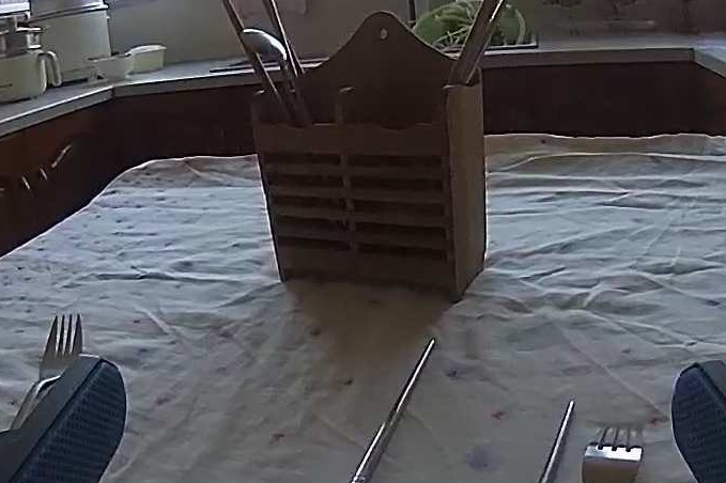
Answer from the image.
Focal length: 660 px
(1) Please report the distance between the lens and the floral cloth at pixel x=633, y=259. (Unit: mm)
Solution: 443 millimetres
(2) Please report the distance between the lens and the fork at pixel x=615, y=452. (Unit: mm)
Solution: 237 millimetres
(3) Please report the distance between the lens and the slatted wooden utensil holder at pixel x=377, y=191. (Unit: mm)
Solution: 422 millimetres
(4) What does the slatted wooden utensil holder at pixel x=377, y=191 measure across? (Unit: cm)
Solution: 15.5 centimetres
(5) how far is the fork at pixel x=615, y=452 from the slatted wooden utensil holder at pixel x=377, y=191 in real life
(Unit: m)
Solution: 0.233 metres
